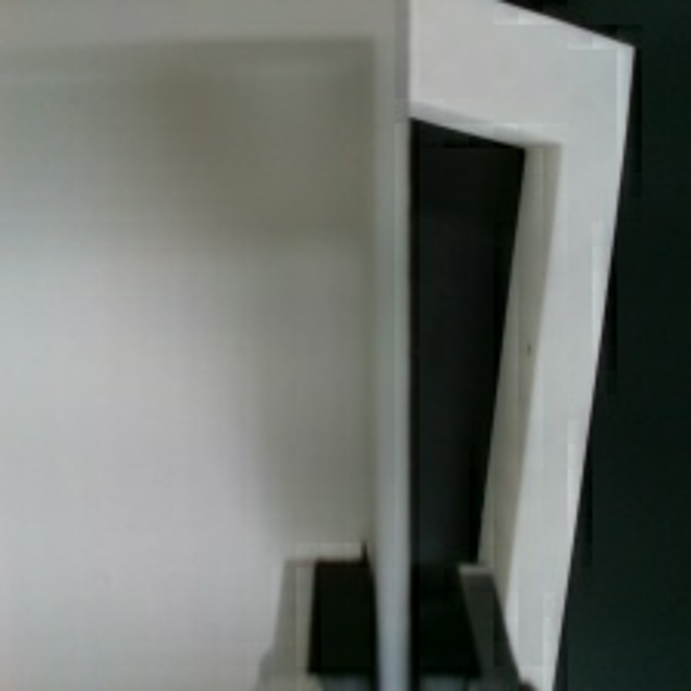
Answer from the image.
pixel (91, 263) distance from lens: 13 centimeters
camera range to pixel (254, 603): 14 centimeters
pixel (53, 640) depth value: 14 centimeters
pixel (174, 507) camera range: 14 centimeters
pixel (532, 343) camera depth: 16 centimeters
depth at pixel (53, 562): 14 centimeters
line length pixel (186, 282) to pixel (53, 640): 7 centimeters
